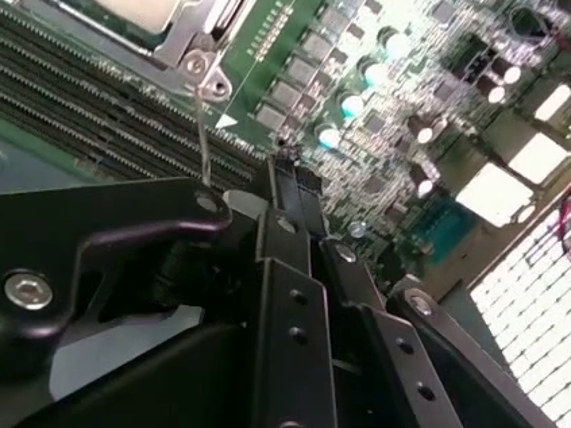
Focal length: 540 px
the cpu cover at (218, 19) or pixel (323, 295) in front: Pixel (323, 295)
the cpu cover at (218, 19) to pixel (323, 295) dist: 12.1 centimeters
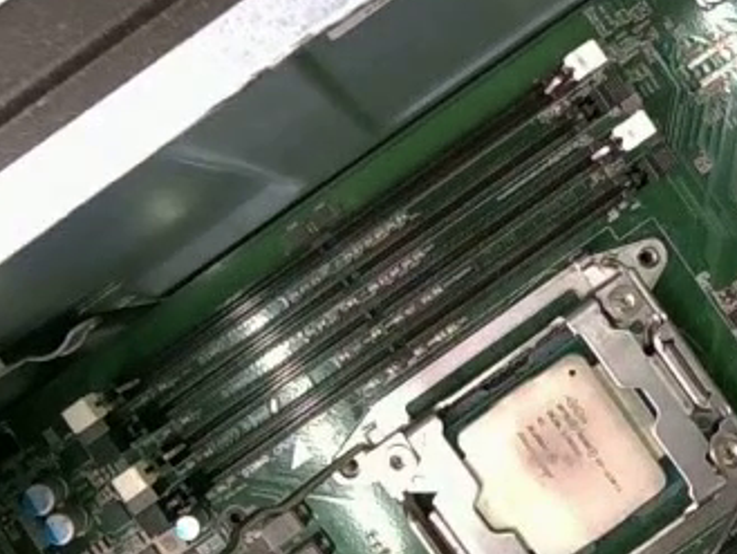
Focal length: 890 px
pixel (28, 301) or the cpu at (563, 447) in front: Pixel (28, 301)
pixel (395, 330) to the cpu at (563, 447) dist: 5.1 centimeters
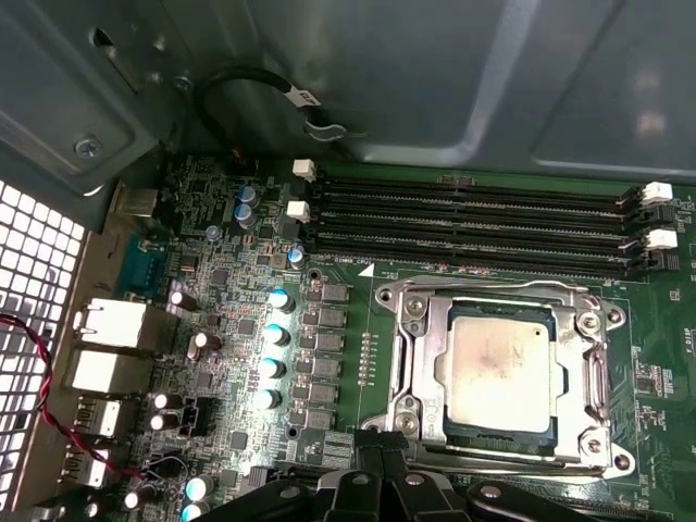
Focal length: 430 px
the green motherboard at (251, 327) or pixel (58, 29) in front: Pixel (58, 29)
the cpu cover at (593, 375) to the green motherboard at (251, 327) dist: 13.9 centimeters
